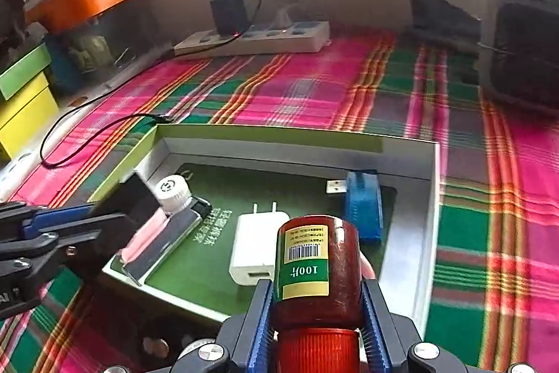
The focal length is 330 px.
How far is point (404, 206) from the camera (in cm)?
21.5
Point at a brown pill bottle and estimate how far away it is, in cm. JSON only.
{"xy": [317, 317], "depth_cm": 9.5}
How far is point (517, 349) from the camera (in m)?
0.142
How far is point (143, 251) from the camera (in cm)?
20.4
